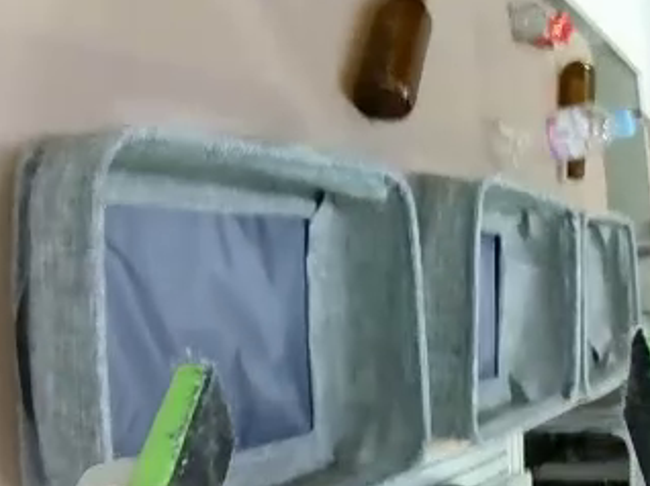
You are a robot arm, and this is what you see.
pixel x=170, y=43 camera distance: 48.1 centimeters
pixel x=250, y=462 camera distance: 49.5 centimeters
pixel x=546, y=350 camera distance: 80.5 centimeters
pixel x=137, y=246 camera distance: 43.4 centimeters
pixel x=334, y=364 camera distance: 57.3 centimeters
